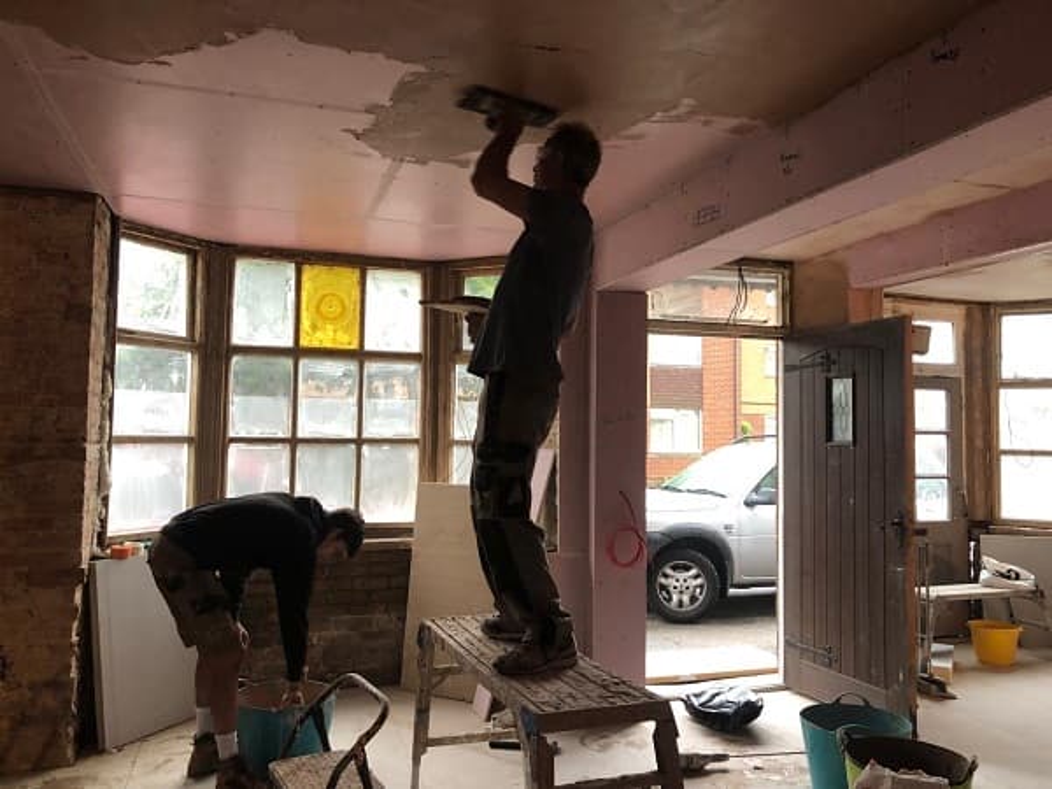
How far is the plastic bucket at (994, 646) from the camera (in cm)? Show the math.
Endpoints: (969, 629), (1021, 630)
True span ≈ 33.0 cm
Span in pixels = √((1021 - 969)² + (630 - 629)²) = 52 px
Focal length ≈ 790 px
Distance from the camera = focal length × true span / span in pixels = 790 × 33.0 / 52 = 501.3 cm
